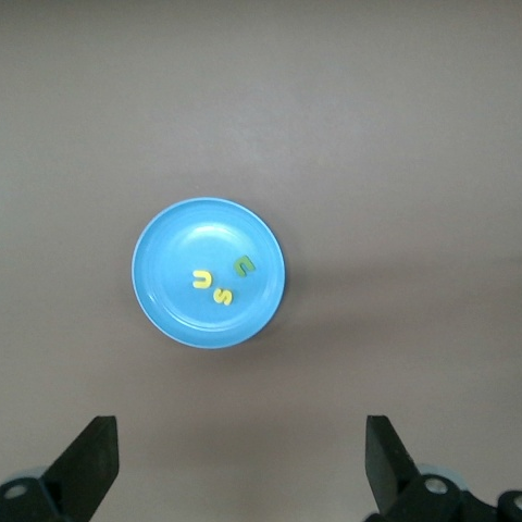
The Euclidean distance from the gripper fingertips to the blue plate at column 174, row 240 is 0.419 m.
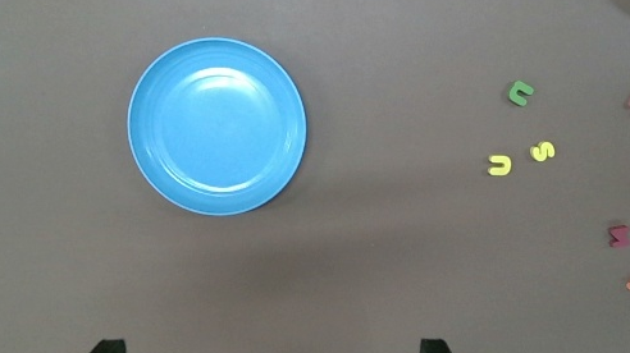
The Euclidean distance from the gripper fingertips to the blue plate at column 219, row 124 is 0.424 m.
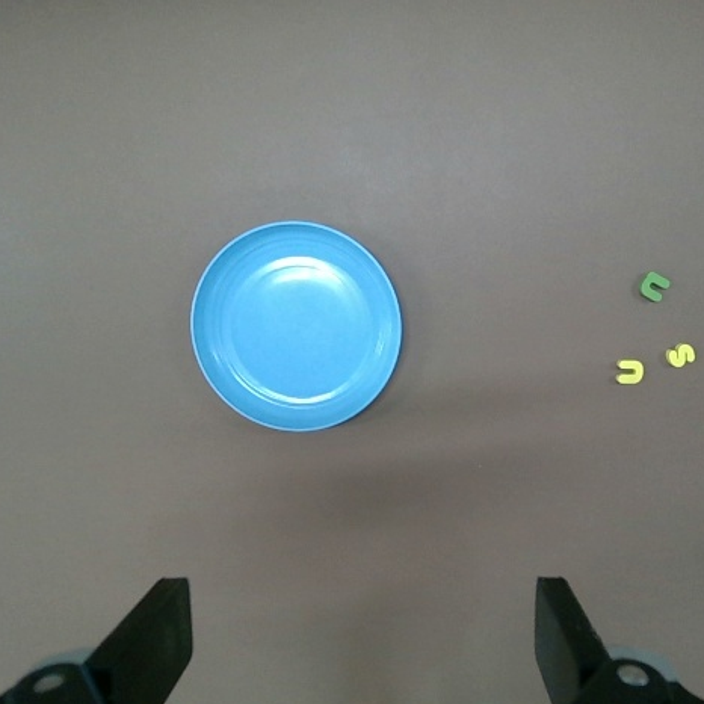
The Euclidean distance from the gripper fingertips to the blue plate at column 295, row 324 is 0.425 m.
